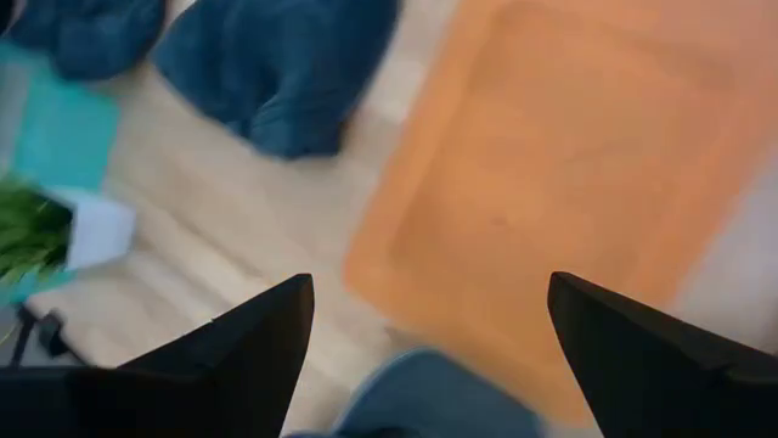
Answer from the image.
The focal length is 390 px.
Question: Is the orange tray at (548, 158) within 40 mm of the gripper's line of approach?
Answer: no

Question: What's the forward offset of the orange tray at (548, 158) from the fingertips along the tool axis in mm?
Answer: 190 mm

